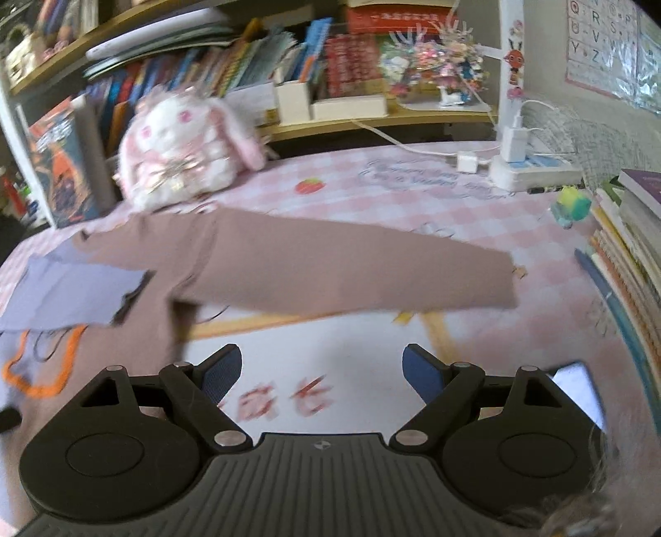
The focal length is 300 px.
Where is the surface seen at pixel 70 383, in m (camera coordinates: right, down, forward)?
(-0.228, 0.099, 0.200)

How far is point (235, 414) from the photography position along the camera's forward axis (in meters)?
0.185

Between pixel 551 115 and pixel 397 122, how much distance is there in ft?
1.507

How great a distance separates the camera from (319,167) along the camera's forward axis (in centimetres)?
42.1

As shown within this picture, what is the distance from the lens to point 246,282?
27.1cm

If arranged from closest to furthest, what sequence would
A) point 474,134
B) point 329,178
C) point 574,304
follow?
point 574,304 → point 329,178 → point 474,134

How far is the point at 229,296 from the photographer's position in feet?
0.854

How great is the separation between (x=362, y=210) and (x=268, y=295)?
0.145 m

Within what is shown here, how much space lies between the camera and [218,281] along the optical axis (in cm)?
27.3

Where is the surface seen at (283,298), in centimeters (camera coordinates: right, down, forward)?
(-3.0, 1.9, 25.3)

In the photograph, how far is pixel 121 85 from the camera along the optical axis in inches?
15.86

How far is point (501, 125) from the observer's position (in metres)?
0.433

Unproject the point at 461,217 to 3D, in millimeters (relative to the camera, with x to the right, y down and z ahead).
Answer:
(151, -62, 300)

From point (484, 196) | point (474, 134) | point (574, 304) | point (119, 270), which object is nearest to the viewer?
point (574, 304)

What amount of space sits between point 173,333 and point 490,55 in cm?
61.6

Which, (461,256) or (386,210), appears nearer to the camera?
(461,256)

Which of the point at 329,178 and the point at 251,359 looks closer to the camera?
the point at 251,359

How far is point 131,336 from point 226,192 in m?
0.244

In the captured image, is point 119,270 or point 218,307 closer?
point 218,307

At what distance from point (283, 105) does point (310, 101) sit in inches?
1.78

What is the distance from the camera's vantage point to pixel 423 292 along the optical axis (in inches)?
9.23

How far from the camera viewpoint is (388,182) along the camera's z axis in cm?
36.8

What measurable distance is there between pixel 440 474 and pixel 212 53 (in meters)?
0.593
